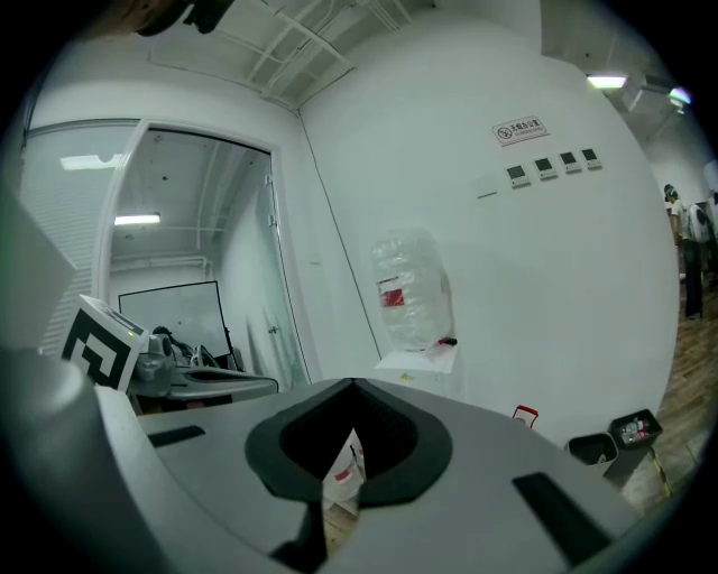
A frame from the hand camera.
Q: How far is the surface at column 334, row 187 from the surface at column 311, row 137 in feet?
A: 2.1 feet.
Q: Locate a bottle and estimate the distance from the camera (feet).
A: column 412, row 293, 1.8 feet
